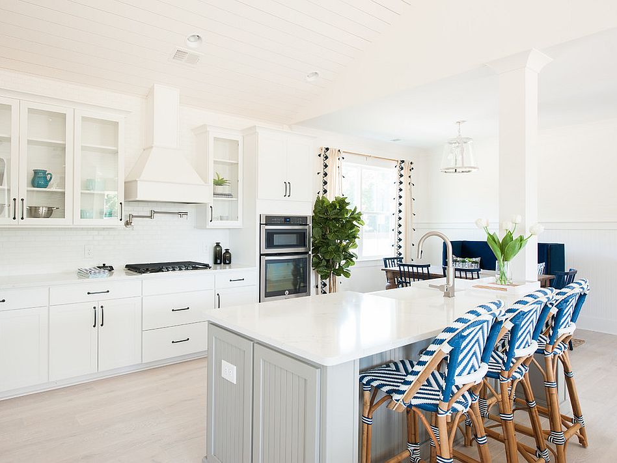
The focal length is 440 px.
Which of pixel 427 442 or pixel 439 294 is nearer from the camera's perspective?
pixel 427 442

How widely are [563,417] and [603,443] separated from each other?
0.87ft

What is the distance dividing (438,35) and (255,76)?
1.94m

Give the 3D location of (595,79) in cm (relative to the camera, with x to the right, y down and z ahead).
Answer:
(269, -142, 411)

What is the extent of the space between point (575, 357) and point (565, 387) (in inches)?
57.9

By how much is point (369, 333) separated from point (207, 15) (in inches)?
125

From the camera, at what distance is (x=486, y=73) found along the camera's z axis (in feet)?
12.4

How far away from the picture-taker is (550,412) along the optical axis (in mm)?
2649

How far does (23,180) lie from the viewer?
12.4 feet

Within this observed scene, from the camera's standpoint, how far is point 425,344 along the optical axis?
2686 mm

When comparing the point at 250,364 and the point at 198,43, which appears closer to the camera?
the point at 250,364

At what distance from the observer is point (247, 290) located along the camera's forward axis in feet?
16.2

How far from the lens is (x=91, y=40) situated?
3838 mm

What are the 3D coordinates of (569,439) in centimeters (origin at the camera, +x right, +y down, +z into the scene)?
(169, 135, 285)

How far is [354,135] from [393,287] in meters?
2.34

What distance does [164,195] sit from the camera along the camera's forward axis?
441 cm

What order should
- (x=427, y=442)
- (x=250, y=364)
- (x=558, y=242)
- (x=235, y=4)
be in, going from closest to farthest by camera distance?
1. (x=250, y=364)
2. (x=427, y=442)
3. (x=235, y=4)
4. (x=558, y=242)

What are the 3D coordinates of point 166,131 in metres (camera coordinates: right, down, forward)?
(-1.49, -1.06, 4.67)

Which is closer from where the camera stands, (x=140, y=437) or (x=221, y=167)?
(x=140, y=437)

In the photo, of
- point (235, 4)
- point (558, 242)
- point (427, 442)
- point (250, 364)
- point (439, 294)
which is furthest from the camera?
point (558, 242)

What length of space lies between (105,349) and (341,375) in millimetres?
2985

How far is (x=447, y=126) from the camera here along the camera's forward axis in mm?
6038

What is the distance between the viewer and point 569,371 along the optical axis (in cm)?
286
